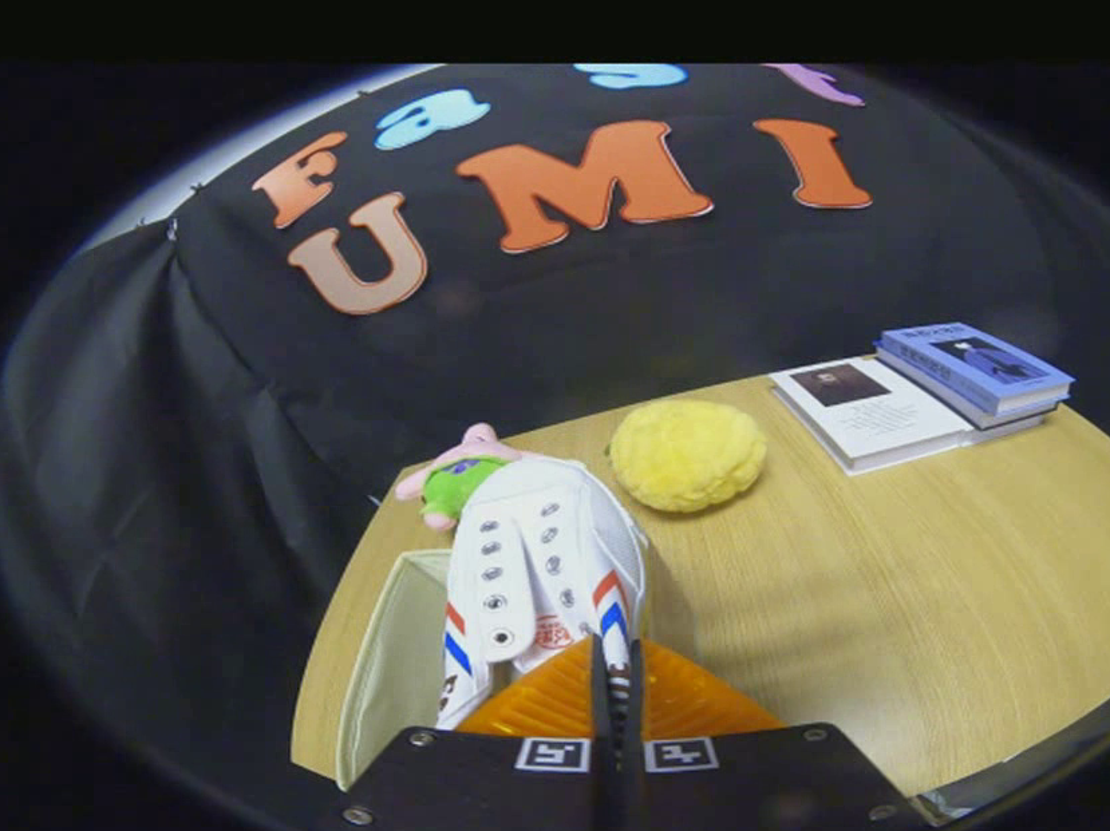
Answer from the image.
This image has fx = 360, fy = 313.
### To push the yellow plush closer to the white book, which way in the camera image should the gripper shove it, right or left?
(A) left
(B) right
(B) right

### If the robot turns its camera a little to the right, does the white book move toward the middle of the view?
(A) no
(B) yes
(B) yes

